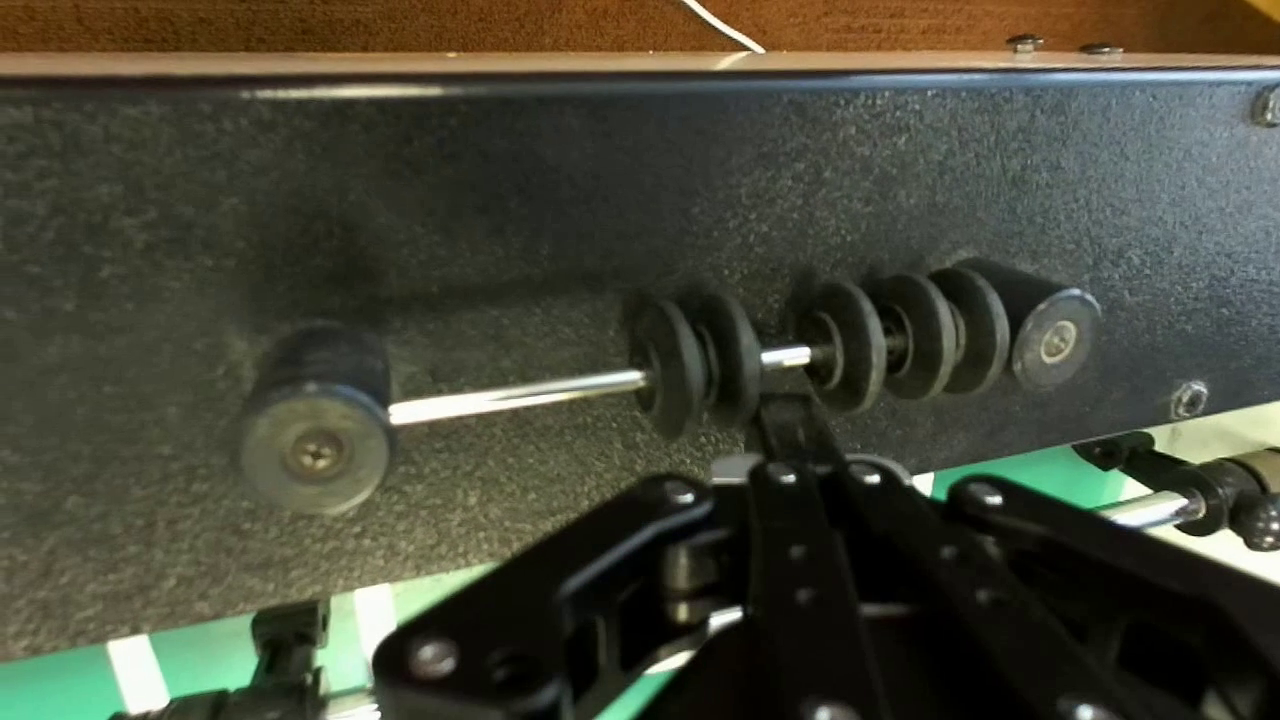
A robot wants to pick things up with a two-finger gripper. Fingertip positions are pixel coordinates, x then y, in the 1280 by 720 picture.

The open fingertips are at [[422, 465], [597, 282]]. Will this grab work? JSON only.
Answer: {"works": false, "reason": "slips"}

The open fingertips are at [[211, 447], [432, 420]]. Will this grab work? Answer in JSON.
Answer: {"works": true}

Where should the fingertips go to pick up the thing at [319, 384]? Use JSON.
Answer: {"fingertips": [[179, 393], [446, 401]]}

